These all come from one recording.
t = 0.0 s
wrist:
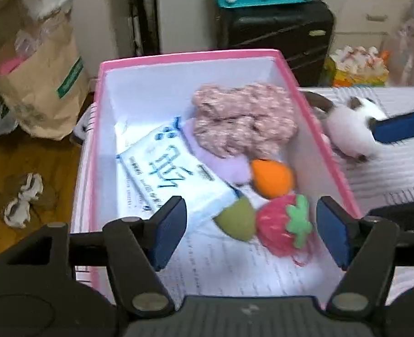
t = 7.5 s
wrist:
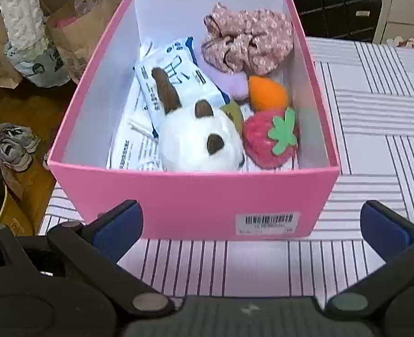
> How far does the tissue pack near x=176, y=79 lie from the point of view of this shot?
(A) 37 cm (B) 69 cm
A
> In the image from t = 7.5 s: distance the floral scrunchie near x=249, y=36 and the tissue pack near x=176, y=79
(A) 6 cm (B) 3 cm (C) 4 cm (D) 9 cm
D
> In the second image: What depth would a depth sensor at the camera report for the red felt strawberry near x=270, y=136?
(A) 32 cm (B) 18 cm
A
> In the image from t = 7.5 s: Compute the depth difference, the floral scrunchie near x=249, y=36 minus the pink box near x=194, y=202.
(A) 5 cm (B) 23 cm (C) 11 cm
C
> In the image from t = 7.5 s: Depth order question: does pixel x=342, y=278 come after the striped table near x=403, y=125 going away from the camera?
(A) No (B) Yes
A
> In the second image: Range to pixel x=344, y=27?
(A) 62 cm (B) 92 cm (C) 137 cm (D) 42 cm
B
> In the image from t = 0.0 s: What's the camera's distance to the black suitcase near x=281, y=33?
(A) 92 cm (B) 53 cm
A
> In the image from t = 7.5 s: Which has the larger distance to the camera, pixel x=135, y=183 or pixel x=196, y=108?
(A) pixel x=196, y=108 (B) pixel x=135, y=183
A
